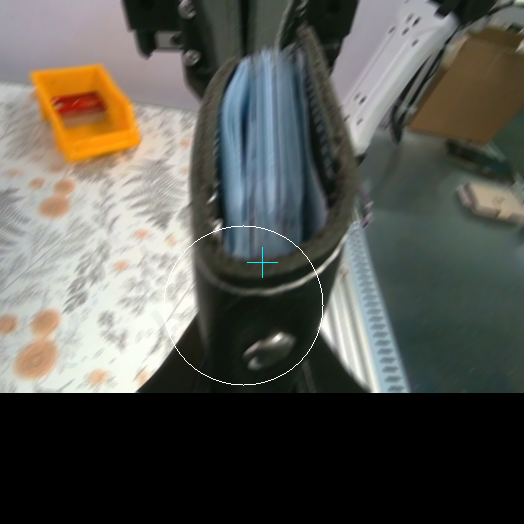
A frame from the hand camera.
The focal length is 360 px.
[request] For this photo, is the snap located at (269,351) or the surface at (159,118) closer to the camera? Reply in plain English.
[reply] It's the snap located at (269,351).
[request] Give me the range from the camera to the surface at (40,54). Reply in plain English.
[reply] About 69.9 centimetres from the camera.
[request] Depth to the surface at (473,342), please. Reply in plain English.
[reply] Somewhere near 50.9 centimetres.
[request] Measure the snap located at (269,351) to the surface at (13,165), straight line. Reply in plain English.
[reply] I get 61.2 centimetres.
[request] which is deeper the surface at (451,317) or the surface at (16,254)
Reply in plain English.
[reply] That would be the surface at (451,317).
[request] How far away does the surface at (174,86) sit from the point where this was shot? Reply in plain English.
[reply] About 77.4 centimetres from the camera.
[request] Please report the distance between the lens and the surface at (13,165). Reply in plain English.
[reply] Around 52.7 centimetres.
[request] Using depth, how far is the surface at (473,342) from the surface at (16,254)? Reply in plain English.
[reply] approx 62.9 centimetres
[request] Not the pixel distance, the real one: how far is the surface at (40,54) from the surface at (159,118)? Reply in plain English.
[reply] 28.4 centimetres or so.
